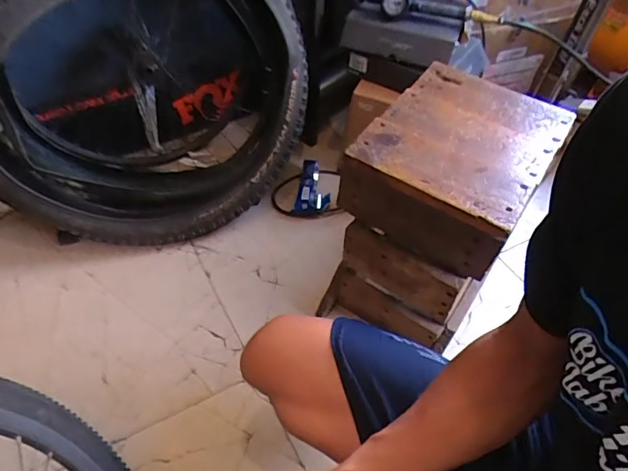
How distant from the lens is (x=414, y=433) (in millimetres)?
461

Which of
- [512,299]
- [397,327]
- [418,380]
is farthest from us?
[512,299]

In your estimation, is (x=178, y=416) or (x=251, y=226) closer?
(x=178, y=416)

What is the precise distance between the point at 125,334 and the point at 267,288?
0.29 m

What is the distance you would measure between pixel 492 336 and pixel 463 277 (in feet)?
0.86

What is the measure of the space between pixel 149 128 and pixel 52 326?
0.56 metres

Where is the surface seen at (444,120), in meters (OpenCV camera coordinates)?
(0.201, -0.178, 0.727)

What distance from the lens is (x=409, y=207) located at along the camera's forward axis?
0.68m

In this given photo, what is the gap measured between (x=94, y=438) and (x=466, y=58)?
1.04 m

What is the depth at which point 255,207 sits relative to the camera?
1093mm

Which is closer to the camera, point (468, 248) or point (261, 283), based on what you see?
point (468, 248)

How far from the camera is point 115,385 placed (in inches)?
33.54

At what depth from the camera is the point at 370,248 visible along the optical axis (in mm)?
794

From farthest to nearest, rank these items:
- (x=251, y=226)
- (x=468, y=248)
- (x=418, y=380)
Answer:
(x=251, y=226), (x=468, y=248), (x=418, y=380)

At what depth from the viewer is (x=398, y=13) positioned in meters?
1.04

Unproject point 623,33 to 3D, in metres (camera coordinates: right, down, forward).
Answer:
(0.831, -0.541, 1.262)

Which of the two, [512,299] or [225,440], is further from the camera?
[512,299]

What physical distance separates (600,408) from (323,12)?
1019 millimetres

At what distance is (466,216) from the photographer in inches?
24.05

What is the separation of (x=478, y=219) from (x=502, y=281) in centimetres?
42.7

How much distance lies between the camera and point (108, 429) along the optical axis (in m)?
0.80

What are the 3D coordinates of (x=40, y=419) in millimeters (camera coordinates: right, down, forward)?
(-324, 217, 556)

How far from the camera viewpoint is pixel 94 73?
3.564 feet
